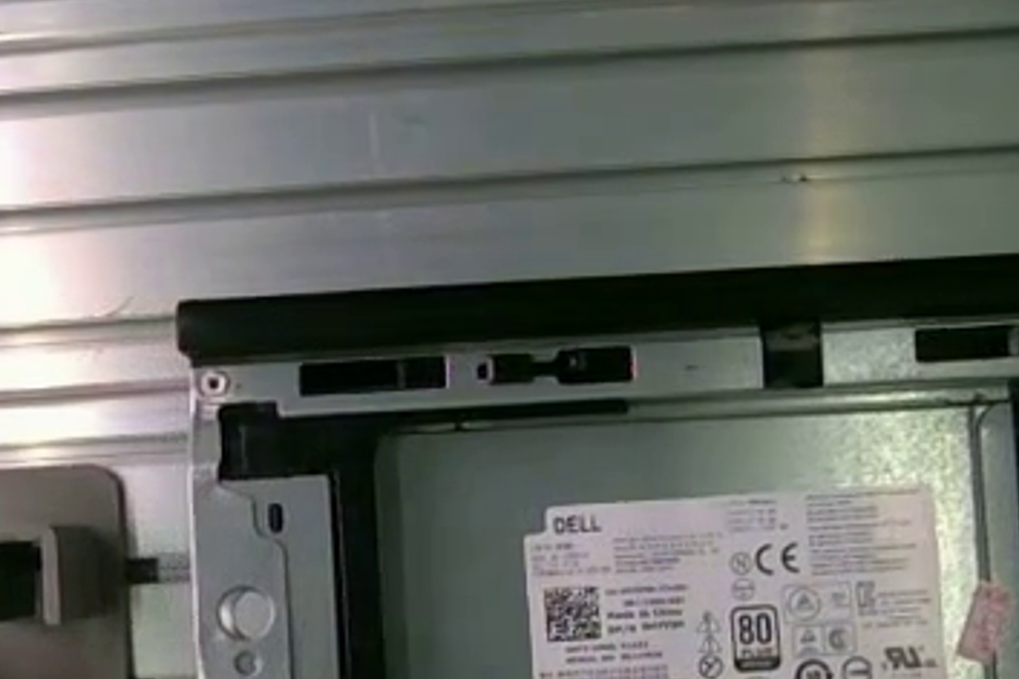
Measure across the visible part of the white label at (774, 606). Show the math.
Real size ≈ 7.6 cm
Endpoints: (532, 621), (937, 596)
Size in pixels = √((937 - 532)² + (621 - 596)²) = 406 px
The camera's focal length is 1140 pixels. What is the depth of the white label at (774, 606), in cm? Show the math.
Depth = focal length · real size / size in pixels = 1140 · 7.6 / 406 = 21.3 cm
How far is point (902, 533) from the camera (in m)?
0.213
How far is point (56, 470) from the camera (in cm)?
37.5
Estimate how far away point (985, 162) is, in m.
0.372
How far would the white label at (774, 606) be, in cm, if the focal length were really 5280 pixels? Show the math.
Depth = focal length · real size / size in pixels = 5280 · 7.6 / 406 = 98.8 cm
